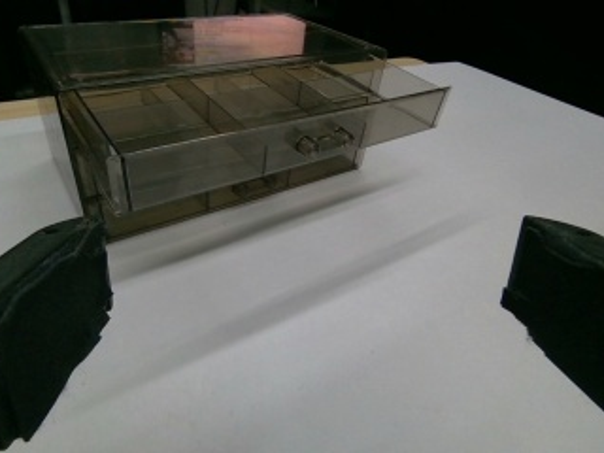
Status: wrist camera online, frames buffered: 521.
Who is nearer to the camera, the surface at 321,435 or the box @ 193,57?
The surface at 321,435 is closest.
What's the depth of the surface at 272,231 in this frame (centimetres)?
That's 28.8 centimetres.
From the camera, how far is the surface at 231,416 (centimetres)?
I'd say 18.2 centimetres.
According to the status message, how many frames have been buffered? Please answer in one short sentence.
The status message reports that 521 frames have been buffered.
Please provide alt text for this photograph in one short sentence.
A transparent, smoky-tinted drawer unit with its upper drawer pulled open stands on a white surface before two dark gripper fingers.
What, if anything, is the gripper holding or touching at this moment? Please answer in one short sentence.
The gripper does not appear to be holding or touching anything.
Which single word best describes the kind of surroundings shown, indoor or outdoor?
Indoor
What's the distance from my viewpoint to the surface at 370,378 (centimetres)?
Roughly 20.8 centimetres.
